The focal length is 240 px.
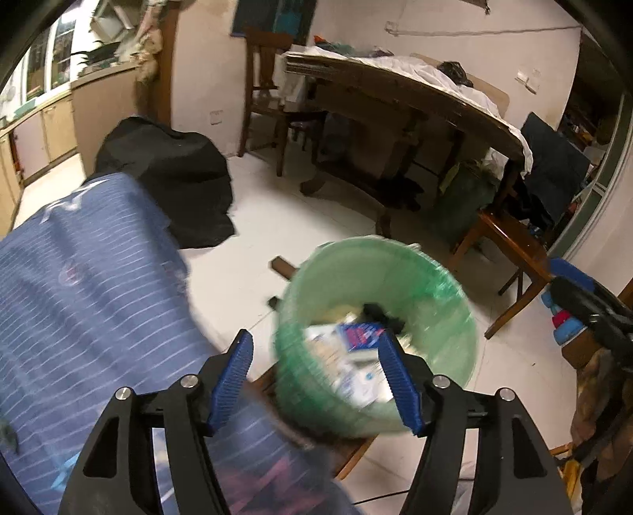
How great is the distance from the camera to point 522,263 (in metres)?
0.62

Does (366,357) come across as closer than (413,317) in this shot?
Yes

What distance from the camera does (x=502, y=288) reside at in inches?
41.07

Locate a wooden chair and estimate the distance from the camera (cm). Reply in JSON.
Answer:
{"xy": [510, 246], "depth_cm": 63.7}

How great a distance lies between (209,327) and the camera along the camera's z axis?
69.0 cm

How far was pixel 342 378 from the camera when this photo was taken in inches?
10.54

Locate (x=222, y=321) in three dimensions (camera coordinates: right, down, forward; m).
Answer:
(-0.291, 0.161, 0.714)

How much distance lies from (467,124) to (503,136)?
0.501 feet

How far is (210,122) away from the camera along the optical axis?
116.8cm

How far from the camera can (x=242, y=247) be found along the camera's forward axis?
931 millimetres

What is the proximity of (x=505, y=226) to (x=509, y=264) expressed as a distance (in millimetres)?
864

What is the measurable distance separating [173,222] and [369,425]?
0.92 meters

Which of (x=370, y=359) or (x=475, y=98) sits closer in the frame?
(x=370, y=359)

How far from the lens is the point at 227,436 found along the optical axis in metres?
0.12

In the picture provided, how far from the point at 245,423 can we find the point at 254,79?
1666 millimetres

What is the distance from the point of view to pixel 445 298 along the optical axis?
0.30m

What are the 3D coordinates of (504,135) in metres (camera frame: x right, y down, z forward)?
(0.519, -0.370, 0.437)

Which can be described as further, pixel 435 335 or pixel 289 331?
pixel 435 335
